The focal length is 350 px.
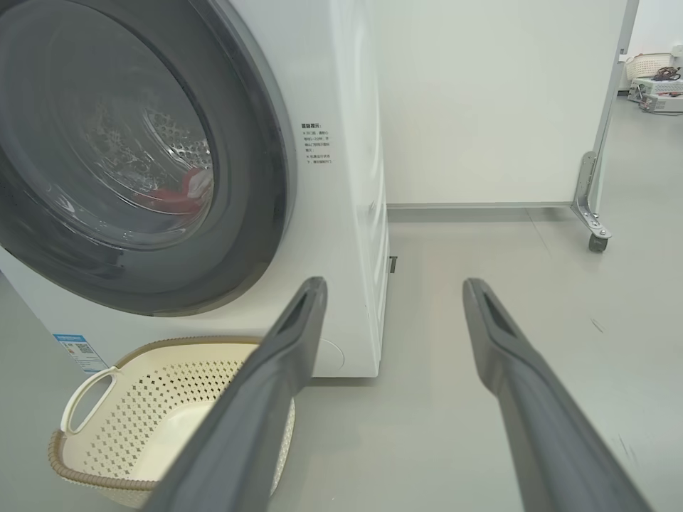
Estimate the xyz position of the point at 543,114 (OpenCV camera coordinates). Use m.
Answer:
(0.503, -0.354, 0.820)

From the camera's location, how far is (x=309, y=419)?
568 millimetres

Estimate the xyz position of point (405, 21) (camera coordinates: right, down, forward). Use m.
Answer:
(0.144, -0.530, 0.769)

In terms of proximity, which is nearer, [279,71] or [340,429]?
[279,71]

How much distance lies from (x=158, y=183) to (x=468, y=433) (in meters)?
0.59

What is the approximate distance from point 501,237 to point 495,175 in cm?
17.6

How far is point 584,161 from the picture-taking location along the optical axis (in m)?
0.86

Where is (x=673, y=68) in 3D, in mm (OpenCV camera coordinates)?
(2242, -1279, 2057)

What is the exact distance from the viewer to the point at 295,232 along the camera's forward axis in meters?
0.44

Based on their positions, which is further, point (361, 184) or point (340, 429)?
point (340, 429)

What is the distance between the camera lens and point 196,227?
457 millimetres

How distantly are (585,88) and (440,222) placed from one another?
1.634 ft

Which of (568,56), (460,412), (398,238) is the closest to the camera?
(460,412)

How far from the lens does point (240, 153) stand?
0.36m

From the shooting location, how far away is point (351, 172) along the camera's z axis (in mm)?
392

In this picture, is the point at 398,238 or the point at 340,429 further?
the point at 398,238

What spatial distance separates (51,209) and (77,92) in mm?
155

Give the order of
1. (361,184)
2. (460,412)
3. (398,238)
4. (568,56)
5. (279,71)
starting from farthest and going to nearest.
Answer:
(398,238)
(568,56)
(460,412)
(361,184)
(279,71)

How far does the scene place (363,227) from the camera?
1.459 feet

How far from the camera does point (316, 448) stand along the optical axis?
526mm

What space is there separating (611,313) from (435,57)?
688 mm

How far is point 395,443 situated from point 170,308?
370 mm

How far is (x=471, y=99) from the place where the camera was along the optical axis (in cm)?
83.4
